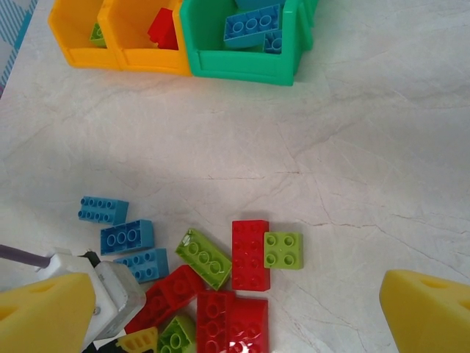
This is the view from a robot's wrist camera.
### I'm curious how long the red lego near <250, 276> is. (in cm) Roughly is fine. Just the number.
6

### How wide is the blue brick near <133, 235> where the fingers would close on it? (in cm) Roughly is fine. Just the number.
3

### Say the depth of the red lego near <250, 276>. (in cm) Roughly is fine. Just the number.
26

### Judging by the image, how wide do you think the square lime brick near <283, 246> is? (in cm) Roughly is fine. Just the number.
3

